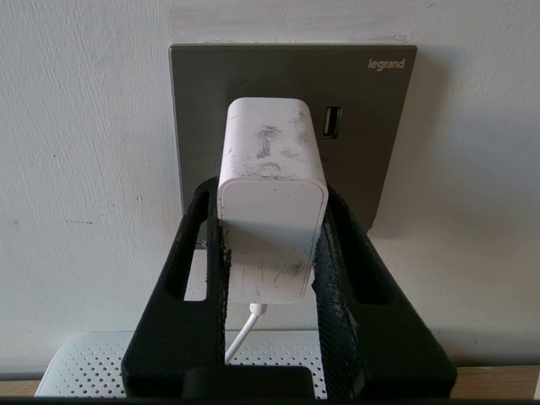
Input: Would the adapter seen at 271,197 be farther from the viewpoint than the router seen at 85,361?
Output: nope
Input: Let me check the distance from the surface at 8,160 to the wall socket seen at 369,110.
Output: about 153 mm
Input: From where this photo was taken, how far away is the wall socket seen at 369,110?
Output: about 150 mm
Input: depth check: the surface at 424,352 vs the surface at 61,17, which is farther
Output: the surface at 61,17
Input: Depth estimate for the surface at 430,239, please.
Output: about 196 mm
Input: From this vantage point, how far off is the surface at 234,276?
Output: about 118 mm
